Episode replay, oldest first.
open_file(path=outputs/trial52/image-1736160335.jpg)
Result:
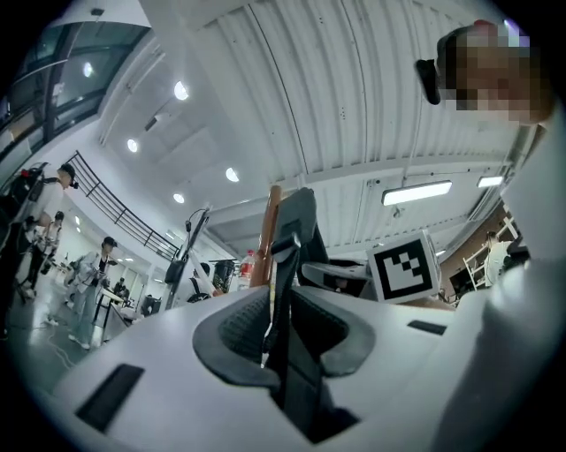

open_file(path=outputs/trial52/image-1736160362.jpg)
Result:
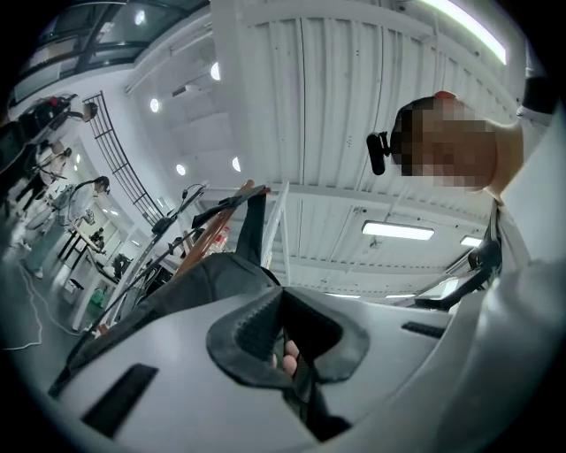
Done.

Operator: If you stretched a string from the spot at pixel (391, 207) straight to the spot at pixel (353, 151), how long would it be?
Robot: About 0.85 metres.
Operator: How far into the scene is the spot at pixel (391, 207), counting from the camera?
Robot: About 1.41 metres.
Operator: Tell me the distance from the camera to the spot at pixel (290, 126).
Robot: About 1.22 metres.
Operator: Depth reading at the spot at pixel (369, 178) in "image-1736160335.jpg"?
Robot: About 1.33 metres.
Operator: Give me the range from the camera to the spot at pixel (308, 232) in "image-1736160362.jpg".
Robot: About 2.39 metres.
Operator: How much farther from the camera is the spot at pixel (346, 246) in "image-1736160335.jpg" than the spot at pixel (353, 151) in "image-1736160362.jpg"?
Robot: 1.56 metres.
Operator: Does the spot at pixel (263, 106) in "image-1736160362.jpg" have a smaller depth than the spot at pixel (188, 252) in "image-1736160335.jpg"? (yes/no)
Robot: No.
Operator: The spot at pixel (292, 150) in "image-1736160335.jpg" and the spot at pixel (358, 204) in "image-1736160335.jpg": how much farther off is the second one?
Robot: About 0.56 metres.
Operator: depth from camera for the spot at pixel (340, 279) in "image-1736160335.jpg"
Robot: About 0.16 metres.
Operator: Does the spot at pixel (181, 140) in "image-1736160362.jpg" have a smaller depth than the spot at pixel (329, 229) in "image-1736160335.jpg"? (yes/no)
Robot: Yes.
